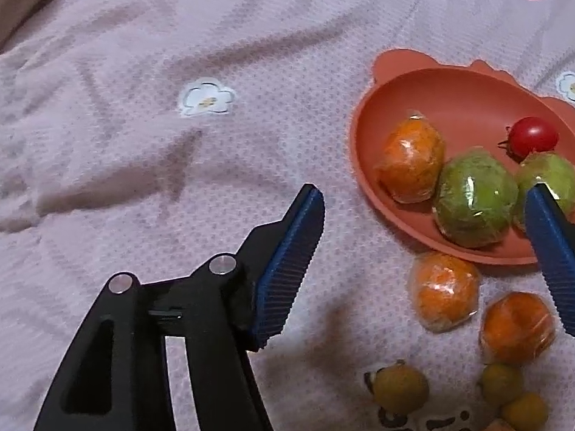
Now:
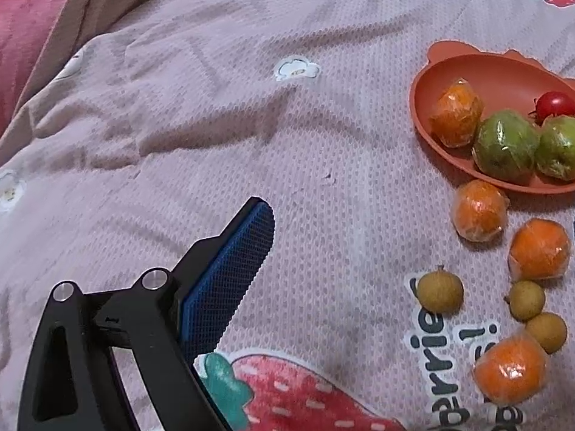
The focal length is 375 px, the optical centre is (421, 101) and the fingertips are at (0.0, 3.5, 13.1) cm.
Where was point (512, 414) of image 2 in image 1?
out of view
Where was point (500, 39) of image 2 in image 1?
[462, 42]
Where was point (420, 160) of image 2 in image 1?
[367, 220]
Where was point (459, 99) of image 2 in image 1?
[416, 145]
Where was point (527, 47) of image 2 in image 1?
[496, 54]
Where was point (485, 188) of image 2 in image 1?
[453, 268]
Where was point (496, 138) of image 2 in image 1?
[465, 200]
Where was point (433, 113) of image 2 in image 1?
[381, 162]
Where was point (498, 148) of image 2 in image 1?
[468, 212]
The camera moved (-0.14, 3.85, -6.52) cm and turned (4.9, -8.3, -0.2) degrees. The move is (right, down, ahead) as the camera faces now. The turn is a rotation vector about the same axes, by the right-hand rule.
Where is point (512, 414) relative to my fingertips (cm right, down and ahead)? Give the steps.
Match in image 1: out of view, so can't triangulate
Depth ≈ 14.3 cm
Right of the camera ≈ 4.8 cm
Down from the camera ≈ 16.7 cm
From the fingertips = (right, down, depth) − fingertips = (4.8, 16.7, 14.3) − (0.0, 3.5, 13.1) = (4.8, 13.2, 1.2) cm
Would the fingertips close on that exact spot? no
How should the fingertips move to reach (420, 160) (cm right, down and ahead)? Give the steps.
Match in image 1: (367, 220)
Lens distortion: small
With the camera's turn undone = (367, 220) rotated by (-4.9, 8.3, 0.2) degrees = (420, 255)
Parallax in y = 255 − 160 = 95 px
Pixels from centre = 255 − 101 = 154 px
Depth = (focal length × move down − pixels from centre × move ahead) / parallax = (375 × 3.85 − 154 × (-6.52)) / 95 = (1443.75 − (-1004.08)) / 95 = 2447.83 / 95 = 25.8 cm
Right of the camera = (x − centre x) × depth / focal length = (420 − 421) × 25.8 / 375 = -0.1 cm
Down from the camera = (y − centre y) × depth / focal length = (160 − 101) × 25.8 / 375 = 4.1 cm
From the fingertips = (right, down, depth) − fingertips = (-0.1, 4.1, 25.8) − (0.0, 3.5, 13.1) = (-0.1, 0.6, 12.7) cm
Would the fingertips close on that exact spot? no
